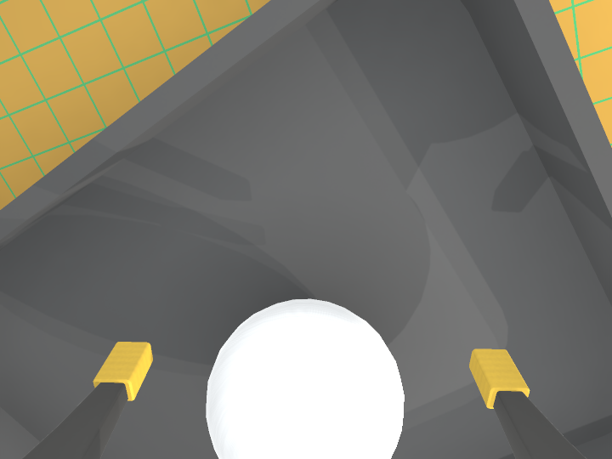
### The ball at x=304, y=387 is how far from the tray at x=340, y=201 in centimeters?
6.7 centimeters.

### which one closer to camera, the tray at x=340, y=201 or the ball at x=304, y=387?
The ball.

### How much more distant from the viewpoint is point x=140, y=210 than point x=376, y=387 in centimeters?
3.6 centimeters.

